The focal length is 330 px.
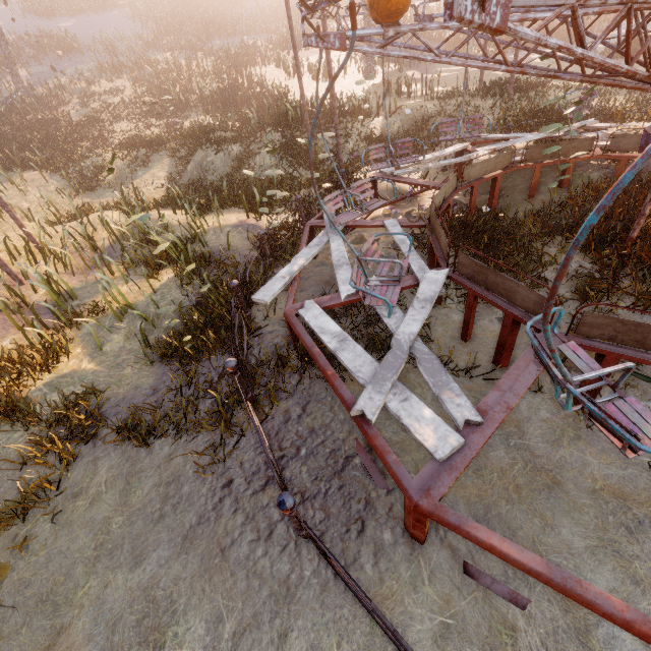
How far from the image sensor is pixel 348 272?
544 centimetres

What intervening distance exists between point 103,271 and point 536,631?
34.2 feet

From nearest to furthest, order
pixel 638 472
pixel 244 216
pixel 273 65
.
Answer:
pixel 638 472 → pixel 244 216 → pixel 273 65

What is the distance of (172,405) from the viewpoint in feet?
16.9

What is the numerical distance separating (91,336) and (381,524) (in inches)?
279

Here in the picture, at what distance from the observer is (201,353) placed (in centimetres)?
595

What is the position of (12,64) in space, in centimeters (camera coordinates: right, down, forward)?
(-2116, -1765, 2202)

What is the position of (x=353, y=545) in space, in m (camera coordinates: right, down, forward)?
(0.29, 2.26, 3.34)

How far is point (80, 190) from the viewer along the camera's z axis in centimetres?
1468

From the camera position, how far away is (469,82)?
18.0 m

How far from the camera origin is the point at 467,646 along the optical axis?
2721mm

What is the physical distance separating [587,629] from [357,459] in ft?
7.90

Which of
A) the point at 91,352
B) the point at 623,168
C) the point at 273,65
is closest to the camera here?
the point at 91,352

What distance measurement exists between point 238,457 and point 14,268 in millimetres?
10035

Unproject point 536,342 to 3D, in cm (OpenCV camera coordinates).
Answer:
(169, 13, 261)

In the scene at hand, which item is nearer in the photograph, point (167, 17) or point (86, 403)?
point (86, 403)

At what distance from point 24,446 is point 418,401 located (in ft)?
19.2

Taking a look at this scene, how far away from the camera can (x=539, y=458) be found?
4.03 m

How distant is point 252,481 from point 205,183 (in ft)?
46.0

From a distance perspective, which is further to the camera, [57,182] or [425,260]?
[57,182]

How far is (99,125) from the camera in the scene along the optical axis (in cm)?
1911

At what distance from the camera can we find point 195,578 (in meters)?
3.37

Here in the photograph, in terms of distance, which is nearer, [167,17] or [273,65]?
[273,65]
